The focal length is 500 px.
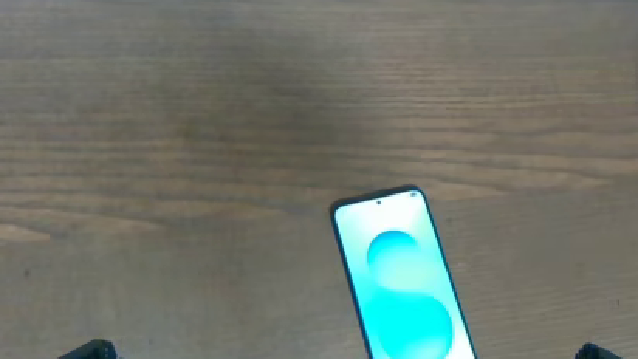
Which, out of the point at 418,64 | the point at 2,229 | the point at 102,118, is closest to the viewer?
the point at 2,229

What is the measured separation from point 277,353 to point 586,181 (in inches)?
11.64

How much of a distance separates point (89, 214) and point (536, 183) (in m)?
0.349

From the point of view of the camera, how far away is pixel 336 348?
0.350 metres

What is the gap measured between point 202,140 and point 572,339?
323 millimetres

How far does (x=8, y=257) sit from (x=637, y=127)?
20.57 inches

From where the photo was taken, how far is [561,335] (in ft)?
1.224

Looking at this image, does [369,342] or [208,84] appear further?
[208,84]

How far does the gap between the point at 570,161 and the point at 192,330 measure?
0.338 m

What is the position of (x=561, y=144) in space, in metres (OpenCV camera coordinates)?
(0.214, -0.031, 0.431)

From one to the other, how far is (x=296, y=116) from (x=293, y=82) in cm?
3.1

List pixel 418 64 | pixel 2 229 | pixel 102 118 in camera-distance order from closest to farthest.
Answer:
pixel 2 229, pixel 102 118, pixel 418 64

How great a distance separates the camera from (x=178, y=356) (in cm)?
33.6

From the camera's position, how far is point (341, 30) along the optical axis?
44.0cm

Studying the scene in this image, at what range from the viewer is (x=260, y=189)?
0.382m

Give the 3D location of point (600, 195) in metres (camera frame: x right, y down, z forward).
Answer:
(0.244, 0.014, 0.420)

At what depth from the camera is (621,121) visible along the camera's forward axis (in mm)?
449

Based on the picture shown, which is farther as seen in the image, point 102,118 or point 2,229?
point 102,118

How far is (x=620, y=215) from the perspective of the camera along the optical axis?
0.415m

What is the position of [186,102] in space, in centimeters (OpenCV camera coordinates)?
(-10.1, -5.9, 39.8)

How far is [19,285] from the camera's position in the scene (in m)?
0.338

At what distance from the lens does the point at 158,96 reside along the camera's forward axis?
397mm

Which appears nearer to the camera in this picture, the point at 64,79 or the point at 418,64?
the point at 64,79
